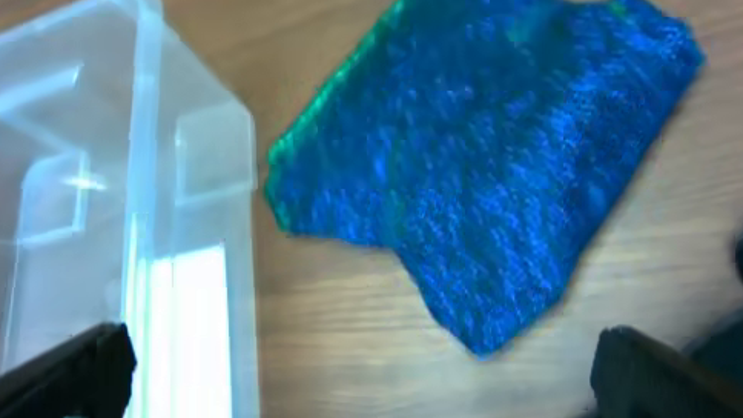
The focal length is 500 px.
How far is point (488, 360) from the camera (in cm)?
28.6
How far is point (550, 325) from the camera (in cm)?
28.1
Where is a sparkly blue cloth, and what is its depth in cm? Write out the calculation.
Pixel: (456, 155)
Edge pixels: (359, 46), (609, 208)
Apparent span = √((609 - 359)² + (208 - 46)²) = 298 px
Real span ≈ 18.2 cm
Distance from the camera = focal length · real span / apparent span = 500 · 18.2 / 298 = 30.5 cm
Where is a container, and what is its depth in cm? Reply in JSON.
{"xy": [65, 139], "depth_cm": 39.8}
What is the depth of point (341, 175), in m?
0.32
